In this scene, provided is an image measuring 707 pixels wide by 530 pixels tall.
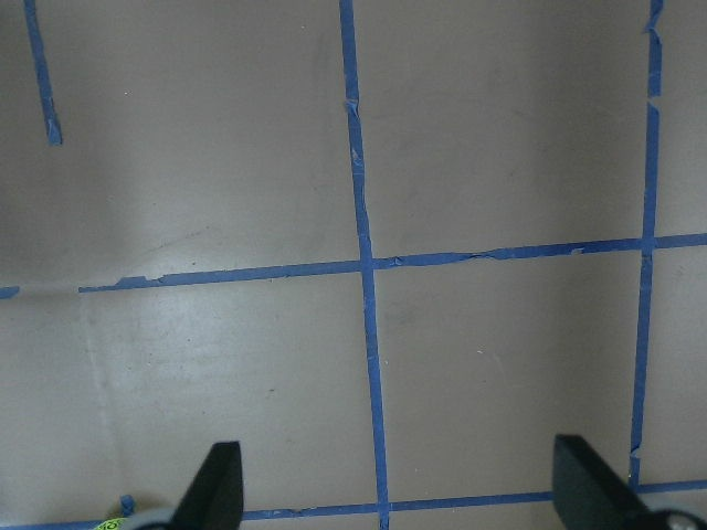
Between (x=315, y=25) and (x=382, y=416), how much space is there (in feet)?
1.10

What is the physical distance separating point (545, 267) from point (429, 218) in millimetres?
109

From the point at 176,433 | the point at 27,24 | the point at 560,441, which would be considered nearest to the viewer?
the point at 560,441

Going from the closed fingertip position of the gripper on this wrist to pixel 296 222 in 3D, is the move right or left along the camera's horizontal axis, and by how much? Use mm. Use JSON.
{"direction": "left", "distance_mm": 61}

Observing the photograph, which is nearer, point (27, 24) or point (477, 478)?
point (27, 24)

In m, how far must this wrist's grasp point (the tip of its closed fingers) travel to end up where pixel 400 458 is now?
0.34

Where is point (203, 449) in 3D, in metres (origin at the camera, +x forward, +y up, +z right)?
(0.479, -0.172, -0.142)

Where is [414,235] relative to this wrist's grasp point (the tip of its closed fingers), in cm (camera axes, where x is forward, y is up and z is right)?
(27.1, 8.2, 3.8)

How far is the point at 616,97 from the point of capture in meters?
0.41

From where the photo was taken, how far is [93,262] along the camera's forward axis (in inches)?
17.24

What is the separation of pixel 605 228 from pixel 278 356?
300mm

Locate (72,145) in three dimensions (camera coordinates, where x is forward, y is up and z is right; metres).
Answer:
(0.416, 0.097, -0.230)

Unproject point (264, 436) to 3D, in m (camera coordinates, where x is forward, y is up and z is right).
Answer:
(0.475, -0.159, -0.084)

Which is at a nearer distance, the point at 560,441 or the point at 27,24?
the point at 560,441

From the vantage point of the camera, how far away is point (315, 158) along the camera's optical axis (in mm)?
417

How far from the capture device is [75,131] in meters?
0.41

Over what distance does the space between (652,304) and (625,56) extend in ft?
0.68

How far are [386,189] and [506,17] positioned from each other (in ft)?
0.52

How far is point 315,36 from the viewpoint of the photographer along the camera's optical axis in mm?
396

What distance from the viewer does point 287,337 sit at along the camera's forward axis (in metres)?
0.45

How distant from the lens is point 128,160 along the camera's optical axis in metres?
0.42

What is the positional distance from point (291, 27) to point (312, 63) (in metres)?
0.03

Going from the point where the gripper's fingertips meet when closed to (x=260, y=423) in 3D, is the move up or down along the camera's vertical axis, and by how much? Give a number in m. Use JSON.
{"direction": "down", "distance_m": 0.088}

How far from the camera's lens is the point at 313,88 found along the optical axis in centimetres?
40.5

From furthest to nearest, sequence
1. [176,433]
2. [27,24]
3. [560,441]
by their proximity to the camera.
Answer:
[176,433], [27,24], [560,441]

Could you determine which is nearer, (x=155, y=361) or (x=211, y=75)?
(x=211, y=75)

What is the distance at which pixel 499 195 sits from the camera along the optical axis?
42.3 cm
